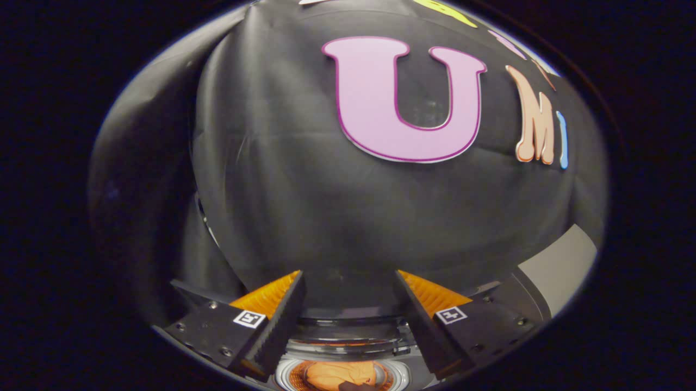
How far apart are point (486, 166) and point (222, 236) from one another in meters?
0.560

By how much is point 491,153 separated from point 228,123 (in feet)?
1.637

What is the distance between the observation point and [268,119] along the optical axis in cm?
24.6

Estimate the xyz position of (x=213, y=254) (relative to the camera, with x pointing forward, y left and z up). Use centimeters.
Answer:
(27.6, 29.0, -12.5)

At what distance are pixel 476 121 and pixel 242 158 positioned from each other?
0.432 m

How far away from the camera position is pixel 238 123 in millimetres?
233

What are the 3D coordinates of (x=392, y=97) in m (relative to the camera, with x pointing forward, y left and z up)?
(0.233, -0.065, 0.193)

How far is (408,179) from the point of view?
296 mm

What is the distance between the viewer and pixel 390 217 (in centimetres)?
32.6

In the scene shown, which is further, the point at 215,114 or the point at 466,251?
the point at 466,251

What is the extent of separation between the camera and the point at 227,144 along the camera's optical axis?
239mm

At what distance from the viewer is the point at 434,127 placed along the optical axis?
0.831 feet

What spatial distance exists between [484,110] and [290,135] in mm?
365

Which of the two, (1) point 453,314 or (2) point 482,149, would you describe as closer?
(1) point 453,314

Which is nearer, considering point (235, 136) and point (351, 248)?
point (235, 136)

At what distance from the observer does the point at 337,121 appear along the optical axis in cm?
25.8

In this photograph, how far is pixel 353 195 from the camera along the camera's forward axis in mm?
309
